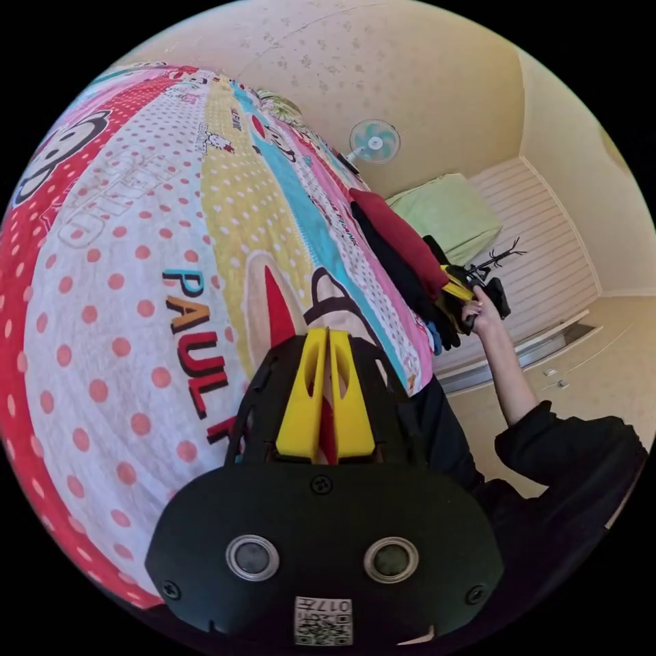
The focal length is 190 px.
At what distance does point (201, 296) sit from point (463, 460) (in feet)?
1.845

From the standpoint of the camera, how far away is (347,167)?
43.27 inches

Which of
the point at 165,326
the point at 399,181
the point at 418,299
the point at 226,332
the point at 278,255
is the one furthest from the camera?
the point at 399,181

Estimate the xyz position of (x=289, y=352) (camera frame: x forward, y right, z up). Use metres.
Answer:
(0.102, -0.022, -0.010)

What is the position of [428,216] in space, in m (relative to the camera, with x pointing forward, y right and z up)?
(1.827, 1.144, 1.377)

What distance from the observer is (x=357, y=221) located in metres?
0.488

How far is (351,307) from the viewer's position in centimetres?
22.2

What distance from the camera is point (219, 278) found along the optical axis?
0.328 feet

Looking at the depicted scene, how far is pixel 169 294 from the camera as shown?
73 mm

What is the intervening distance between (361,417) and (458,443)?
50.0 cm

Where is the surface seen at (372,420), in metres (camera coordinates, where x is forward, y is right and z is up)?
(0.071, 0.017, -0.034)

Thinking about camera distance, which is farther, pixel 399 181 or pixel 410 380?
pixel 399 181

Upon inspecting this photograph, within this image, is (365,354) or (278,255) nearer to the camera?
(365,354)

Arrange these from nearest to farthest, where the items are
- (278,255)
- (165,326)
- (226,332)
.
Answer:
1. (165,326)
2. (226,332)
3. (278,255)

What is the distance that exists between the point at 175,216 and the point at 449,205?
2.658m

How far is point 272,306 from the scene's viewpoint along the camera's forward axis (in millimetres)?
129

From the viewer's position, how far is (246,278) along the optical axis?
11.8 cm

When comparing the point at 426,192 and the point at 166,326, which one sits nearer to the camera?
the point at 166,326

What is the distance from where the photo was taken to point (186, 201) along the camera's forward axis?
0.318 ft

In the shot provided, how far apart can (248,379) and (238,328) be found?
0.029 metres

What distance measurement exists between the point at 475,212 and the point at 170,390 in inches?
109.16

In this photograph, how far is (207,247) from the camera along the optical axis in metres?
0.100

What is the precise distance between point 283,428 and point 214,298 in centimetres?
7.6
